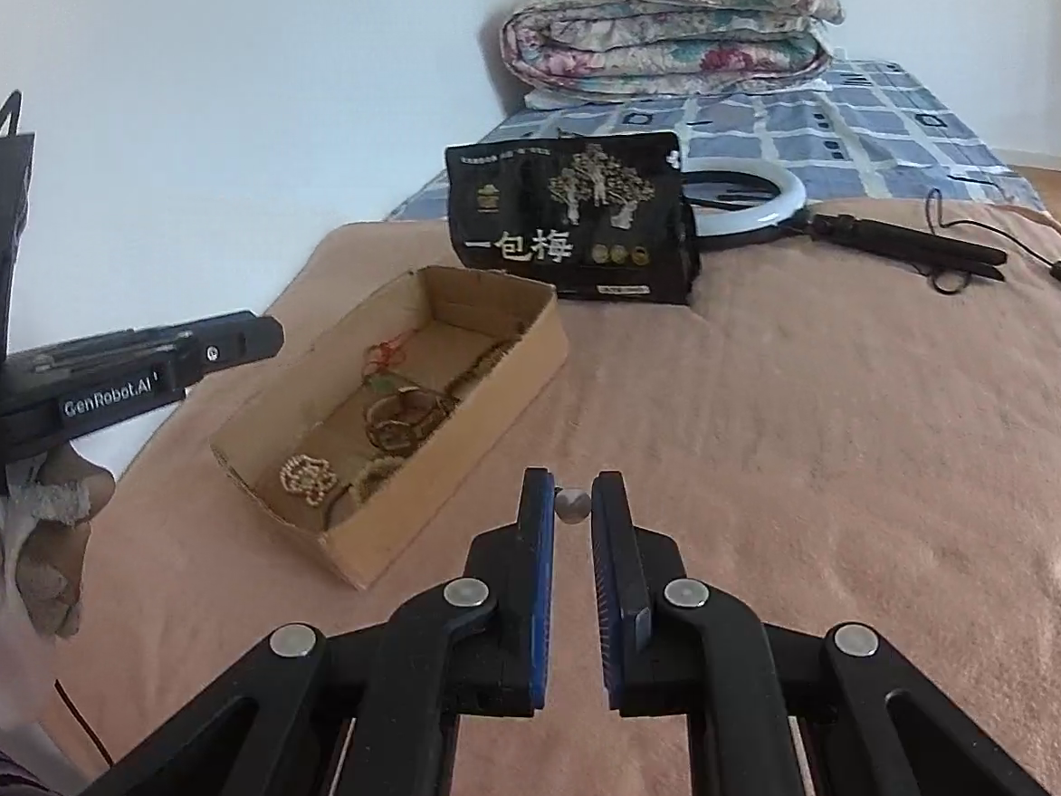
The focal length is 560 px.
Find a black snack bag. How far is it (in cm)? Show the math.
Position in the image: (569, 221)
Edge pixels: (571, 136), (575, 298)
Size in the image = sqrt((575 - 571)**2 + (298 - 136)**2) = 162 px
Real size ~ 15.0 cm
Depth = focal length * real size / size in the image = 560 * 15.0 / 162 = 51.9 cm
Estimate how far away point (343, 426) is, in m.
0.439
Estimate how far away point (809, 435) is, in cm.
34.2
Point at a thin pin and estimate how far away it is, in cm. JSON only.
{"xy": [573, 504], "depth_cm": 12.9}
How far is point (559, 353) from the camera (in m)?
0.446
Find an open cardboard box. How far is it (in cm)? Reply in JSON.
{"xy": [522, 370], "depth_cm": 40.2}
